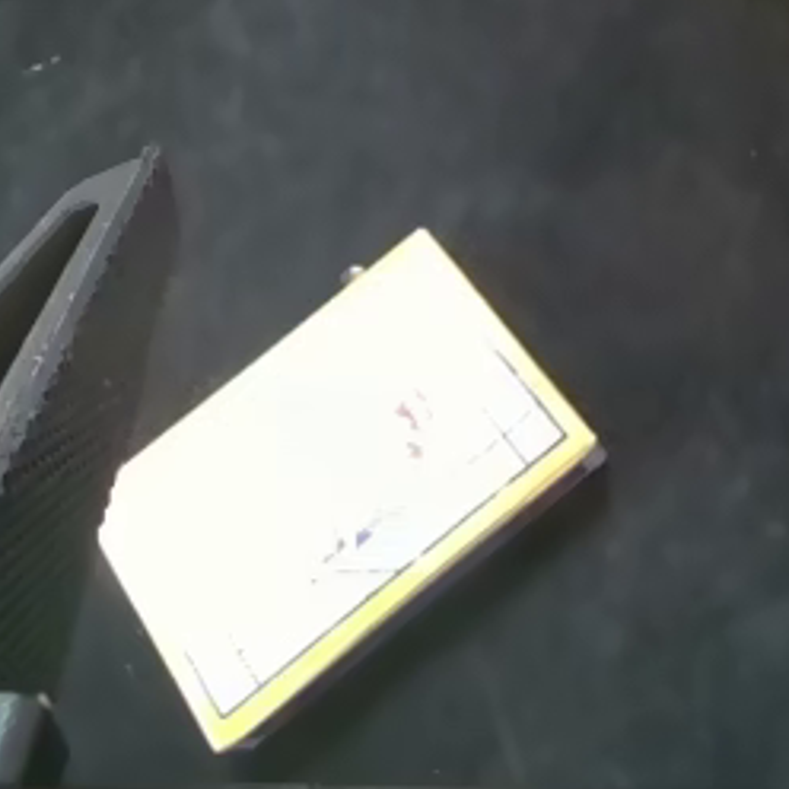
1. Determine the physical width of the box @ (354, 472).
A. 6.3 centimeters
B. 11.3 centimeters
A. 6.3 centimeters
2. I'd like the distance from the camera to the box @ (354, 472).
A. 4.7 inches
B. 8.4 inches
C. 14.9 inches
B. 8.4 inches
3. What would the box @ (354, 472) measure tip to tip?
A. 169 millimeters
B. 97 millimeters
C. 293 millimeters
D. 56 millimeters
B. 97 millimeters
